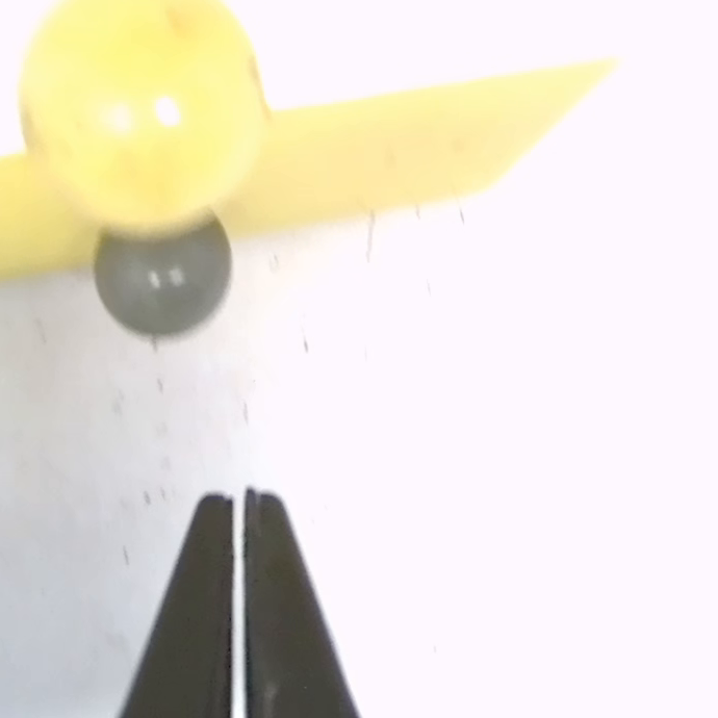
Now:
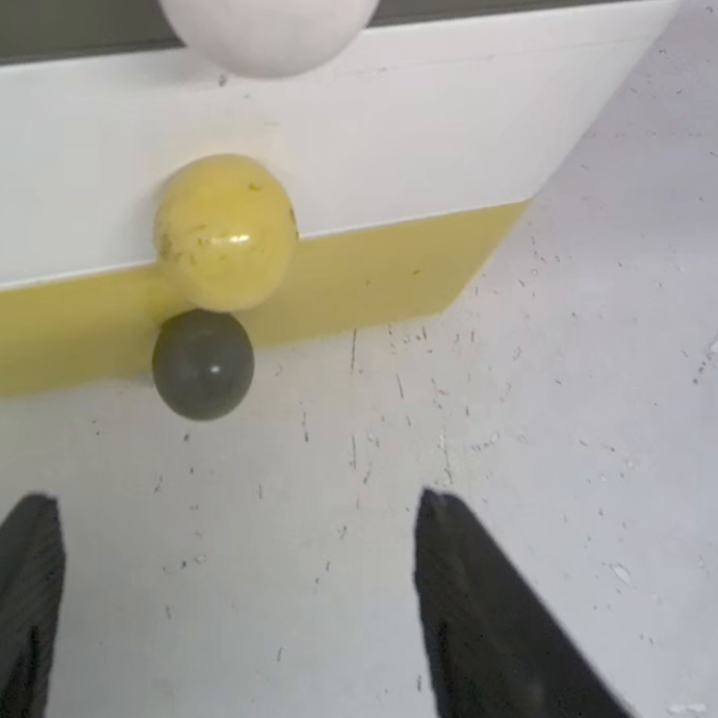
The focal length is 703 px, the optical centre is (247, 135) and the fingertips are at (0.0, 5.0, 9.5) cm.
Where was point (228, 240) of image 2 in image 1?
[134, 117]
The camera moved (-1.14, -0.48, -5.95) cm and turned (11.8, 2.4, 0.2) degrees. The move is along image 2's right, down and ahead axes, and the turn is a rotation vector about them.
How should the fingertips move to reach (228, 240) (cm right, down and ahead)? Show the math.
Same point in image 1: (134, 117)
Lens distortion: small
Without the rotation = (134, 117) rotated by (-11.8, -2.4, -0.2) degrees = (102, 264)
Parallax in x = 102 - 228 = -126 px
Pixels from centre = 102 - 247 = -145 px
Depth = (focal length * move right - pixels from centre * move ahead) / parallax = (703 * (-1.14) - (-145) * (-5.95)) / (-126) = (-801.42 - 862.75) / (-126) = -1664.17 / (-126) = 13.2 cm
Right of the camera ~ -0.4 cm
Down from the camera ~ 1.8 cm
Offset = (right, down, depth) - fingertips = (-0.4, 1.8, 13.2) - (0.0, 5.0, 9.5) = (-0.4, -3.2, 3.7) cm
Would the fingertips close on that exact spot? no
